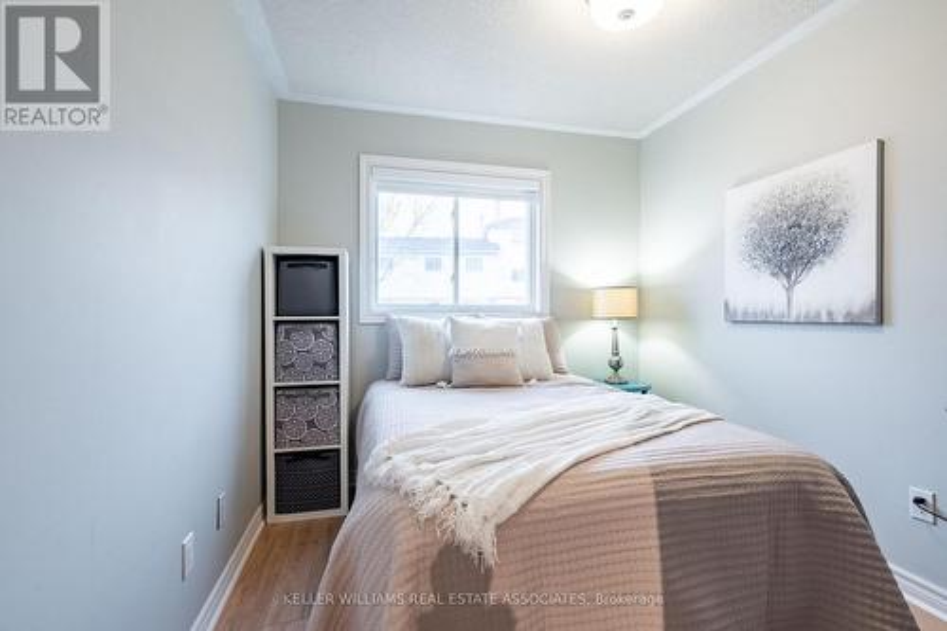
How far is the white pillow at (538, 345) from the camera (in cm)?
269.9
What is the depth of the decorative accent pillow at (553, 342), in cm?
292.0
